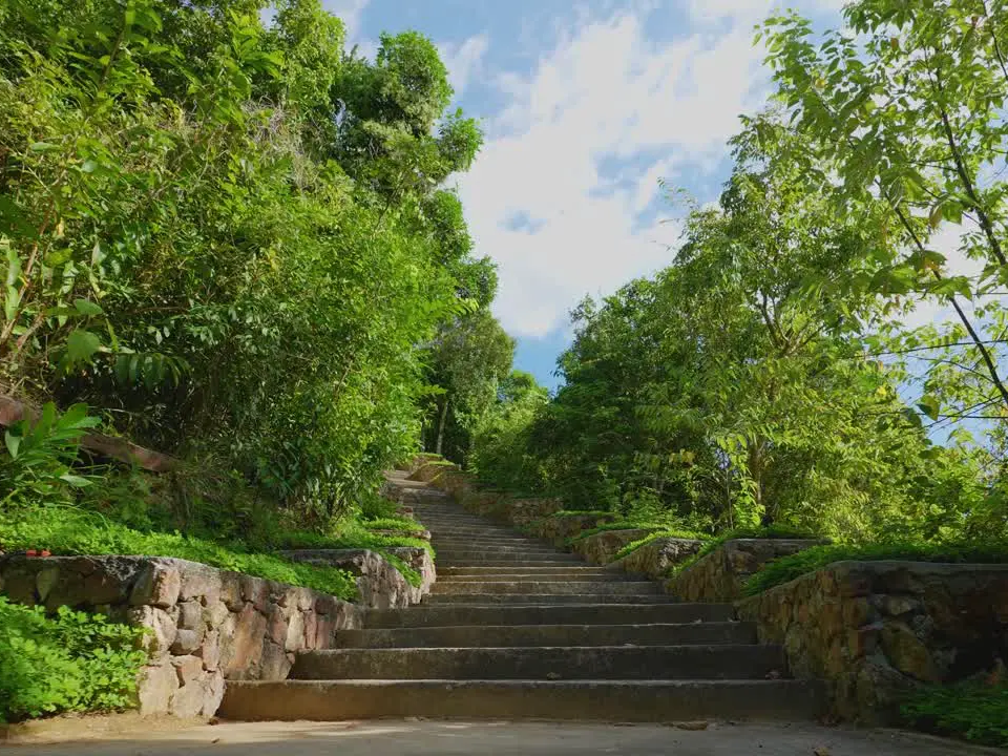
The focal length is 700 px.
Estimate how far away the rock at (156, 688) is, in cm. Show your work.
Edge pixels: (158, 661), (158, 714)
Real size: about 25.0 cm
Size in pixels = 714 - 661 = 53 px
Distance = focal length * real size / size in pixels = 700 * 25.0 / 53 = 330.2 cm
